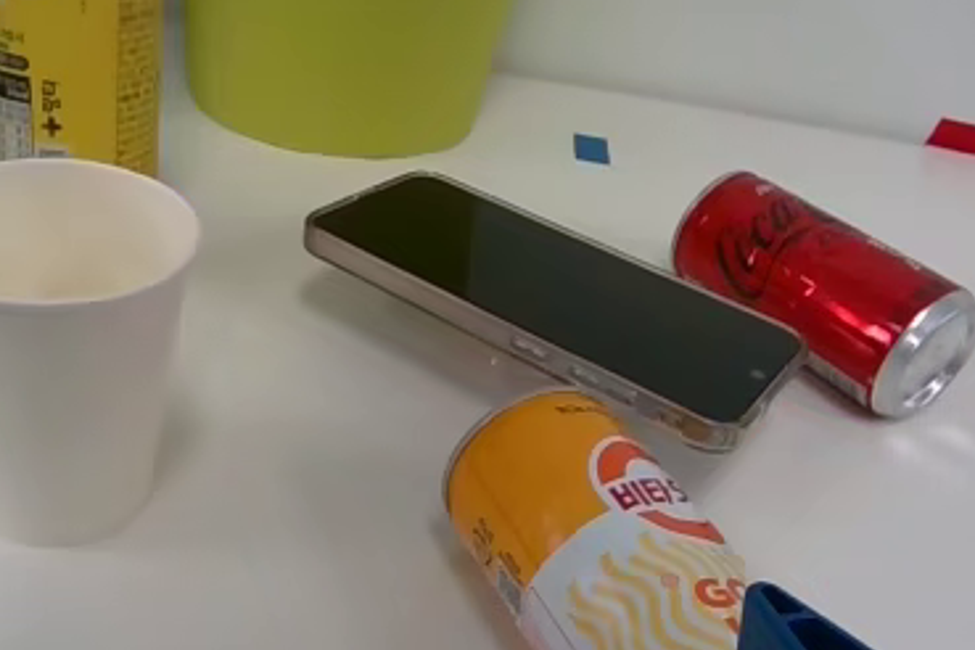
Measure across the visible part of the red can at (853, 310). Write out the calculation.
Actual span ≈ 11.3 cm
Endpoints: (688, 209), (956, 374)
Apparent span = √((956 − 688)² + (374 − 209)²) = 315 px
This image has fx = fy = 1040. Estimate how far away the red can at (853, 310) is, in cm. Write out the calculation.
Depth = focal length × actual span ÷ apparent span = 1040 × 11.3 ÷ 315 = 37.3 cm
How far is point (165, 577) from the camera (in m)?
0.268
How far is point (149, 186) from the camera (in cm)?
27.1
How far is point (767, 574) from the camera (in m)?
0.299
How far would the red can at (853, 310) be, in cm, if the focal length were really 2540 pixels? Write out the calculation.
Depth = focal length × actual span ÷ apparent span = 2540 × 11.3 ÷ 315 = 91.1 cm
